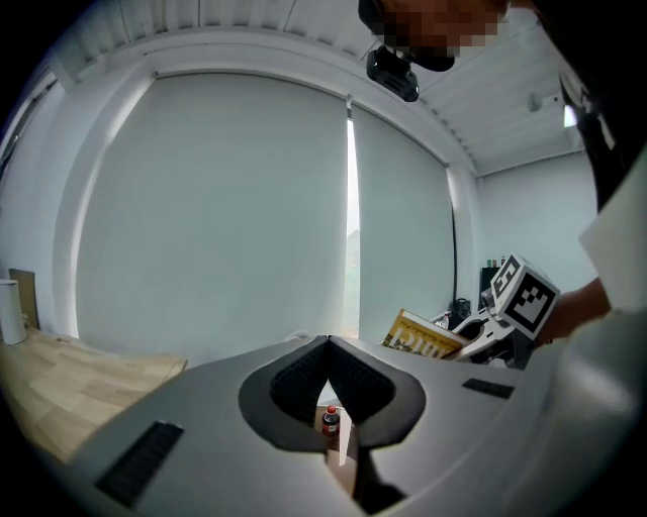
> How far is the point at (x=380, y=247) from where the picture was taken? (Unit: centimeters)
103.0 cm.
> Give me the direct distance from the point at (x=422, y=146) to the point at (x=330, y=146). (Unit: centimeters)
Close to 140.0 cm.
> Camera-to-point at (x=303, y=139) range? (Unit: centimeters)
Depth: 82.7 cm.
